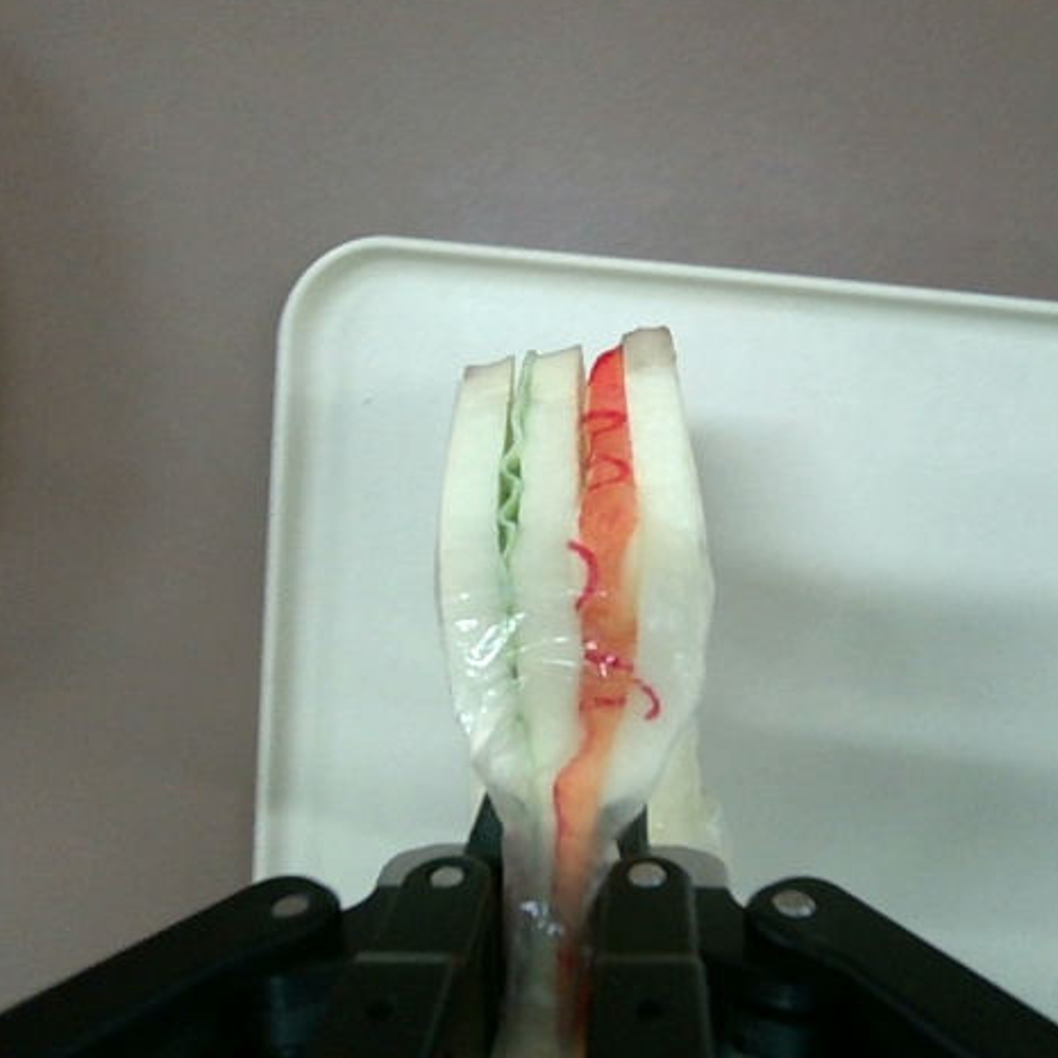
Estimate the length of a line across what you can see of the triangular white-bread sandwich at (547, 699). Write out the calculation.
Actual size ~ 3.8 cm
Opposite edges: (458, 712), (703, 678)
Size in the image = sqrt((703 - 458)**2 + (712 - 678)**2) = 247 px
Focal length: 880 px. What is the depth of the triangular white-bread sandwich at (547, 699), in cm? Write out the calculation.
Distance = focal length * actual size / size in the image = 880 * 3.8 / 247 = 13.5 cm
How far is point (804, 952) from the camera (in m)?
0.100
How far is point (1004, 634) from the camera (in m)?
0.278
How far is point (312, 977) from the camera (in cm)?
10.5
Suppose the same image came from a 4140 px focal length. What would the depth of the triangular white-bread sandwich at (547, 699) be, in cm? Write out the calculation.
Distance = focal length * actual size / size in the image = 4140 * 3.8 / 247 = 63.7 cm
